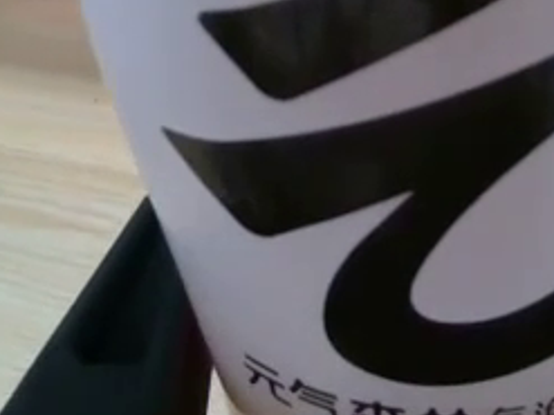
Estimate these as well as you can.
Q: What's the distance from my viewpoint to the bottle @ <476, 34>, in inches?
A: Approximately 2.1 in.
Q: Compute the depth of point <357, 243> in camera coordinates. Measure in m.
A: I'd estimate 0.065 m.
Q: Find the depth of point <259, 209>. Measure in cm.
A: Roughly 6.7 cm.
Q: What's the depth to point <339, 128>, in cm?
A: Maybe 5.9 cm.
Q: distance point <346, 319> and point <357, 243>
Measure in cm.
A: Approximately 0.9 cm.
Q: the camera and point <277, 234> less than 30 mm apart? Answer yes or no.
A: no
